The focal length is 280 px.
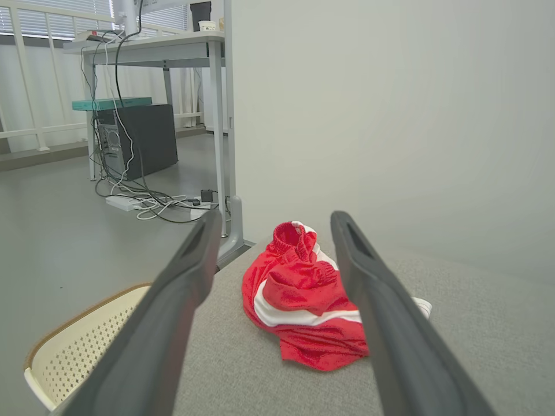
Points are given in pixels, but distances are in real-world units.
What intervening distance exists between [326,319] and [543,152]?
595 mm

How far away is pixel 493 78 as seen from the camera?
0.54 meters

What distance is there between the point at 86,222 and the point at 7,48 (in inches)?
75.70

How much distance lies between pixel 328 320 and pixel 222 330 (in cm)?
11.9

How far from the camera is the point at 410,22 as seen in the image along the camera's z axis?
0.58m

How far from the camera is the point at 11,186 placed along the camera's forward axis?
190.8 cm

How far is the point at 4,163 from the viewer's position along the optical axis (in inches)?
86.47

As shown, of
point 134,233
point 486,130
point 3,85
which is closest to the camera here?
point 486,130

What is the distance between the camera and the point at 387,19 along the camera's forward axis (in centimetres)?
59.9

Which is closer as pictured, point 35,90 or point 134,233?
point 134,233

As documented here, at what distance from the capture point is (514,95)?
0.53m

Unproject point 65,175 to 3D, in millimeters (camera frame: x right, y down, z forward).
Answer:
(-1605, -247, 2128)

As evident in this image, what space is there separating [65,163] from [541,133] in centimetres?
304.8

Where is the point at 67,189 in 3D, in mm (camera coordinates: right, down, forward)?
(-1371, -123, 1842)

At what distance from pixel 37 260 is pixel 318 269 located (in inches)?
50.67

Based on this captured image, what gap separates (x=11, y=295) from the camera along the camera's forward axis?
3.047ft

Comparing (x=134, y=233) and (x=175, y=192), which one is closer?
(x=134, y=233)

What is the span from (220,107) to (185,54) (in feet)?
1.18

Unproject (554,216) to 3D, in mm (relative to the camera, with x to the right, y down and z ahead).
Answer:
(577, 19, 553)

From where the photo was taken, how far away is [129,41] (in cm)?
124.5

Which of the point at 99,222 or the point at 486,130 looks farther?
the point at 99,222

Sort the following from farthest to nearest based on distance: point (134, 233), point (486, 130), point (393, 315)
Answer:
point (134, 233)
point (486, 130)
point (393, 315)

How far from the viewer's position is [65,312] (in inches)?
33.79
